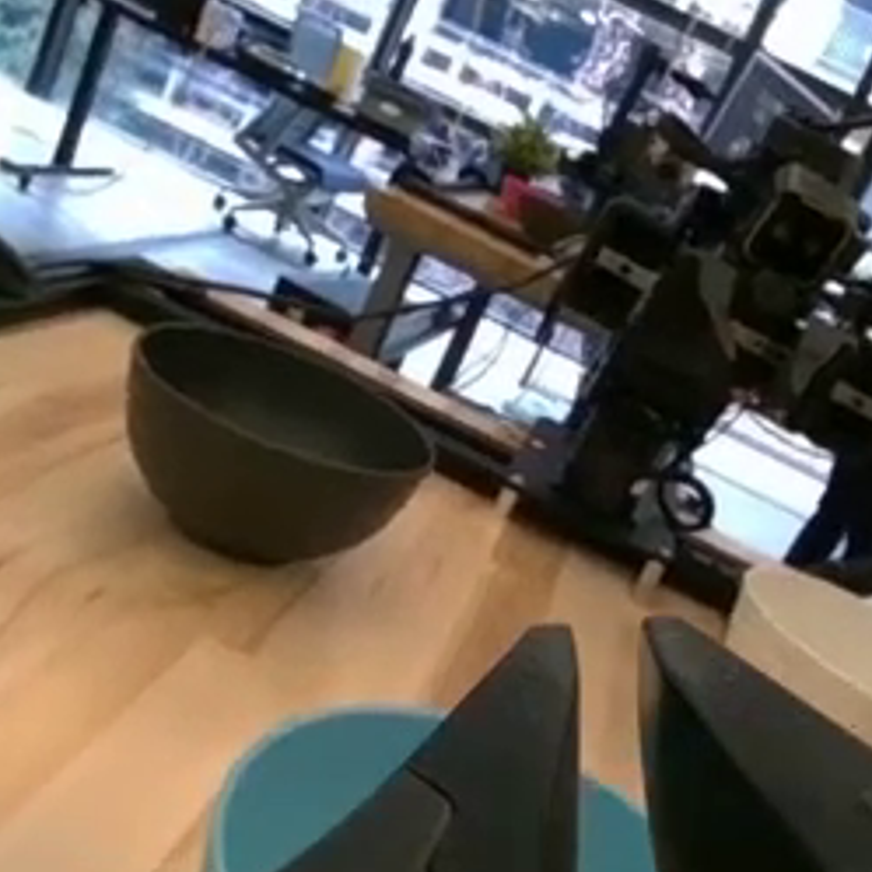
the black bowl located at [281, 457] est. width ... 130 mm
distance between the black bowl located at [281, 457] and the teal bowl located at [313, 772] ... 209 mm
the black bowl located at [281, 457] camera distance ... 477 mm
